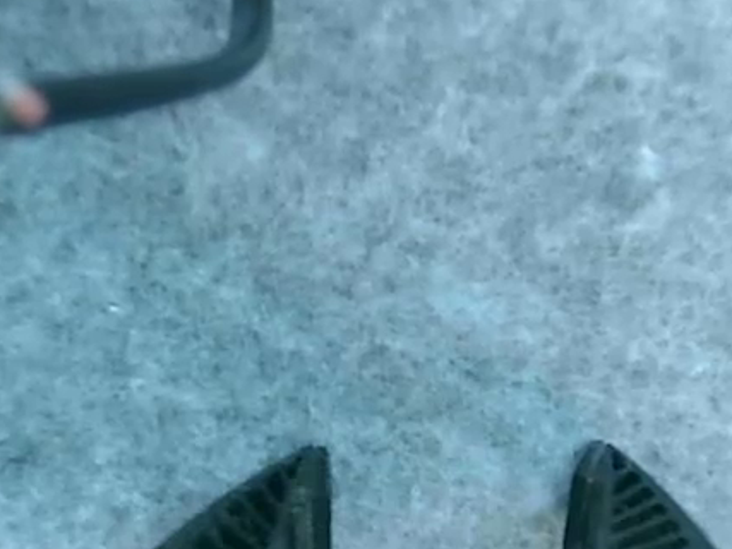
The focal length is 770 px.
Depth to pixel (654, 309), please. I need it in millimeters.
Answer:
112 mm
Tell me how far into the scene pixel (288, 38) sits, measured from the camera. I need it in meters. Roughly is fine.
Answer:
0.11 m
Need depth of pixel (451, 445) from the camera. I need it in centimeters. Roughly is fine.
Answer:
12 cm
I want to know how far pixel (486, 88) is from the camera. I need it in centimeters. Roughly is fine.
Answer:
11 cm
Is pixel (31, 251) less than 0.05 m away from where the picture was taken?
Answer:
no
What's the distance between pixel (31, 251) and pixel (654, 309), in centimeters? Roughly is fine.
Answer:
9 cm
